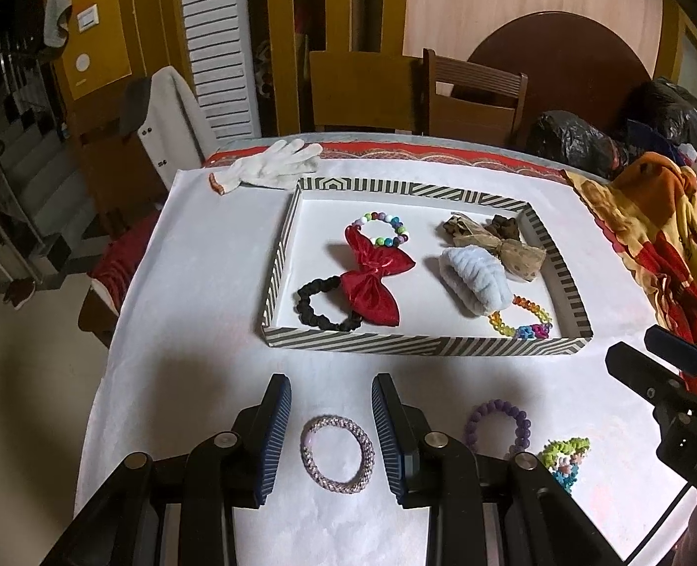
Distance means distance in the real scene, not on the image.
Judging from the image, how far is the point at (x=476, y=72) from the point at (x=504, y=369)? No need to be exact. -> ~0.94 m.
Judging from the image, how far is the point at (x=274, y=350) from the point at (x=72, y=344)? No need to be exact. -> ~1.55 m.
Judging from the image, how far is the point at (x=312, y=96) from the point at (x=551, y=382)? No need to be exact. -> ~1.07 m.
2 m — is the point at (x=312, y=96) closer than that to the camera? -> Yep.
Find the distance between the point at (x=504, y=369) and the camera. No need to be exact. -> ~0.26 m.
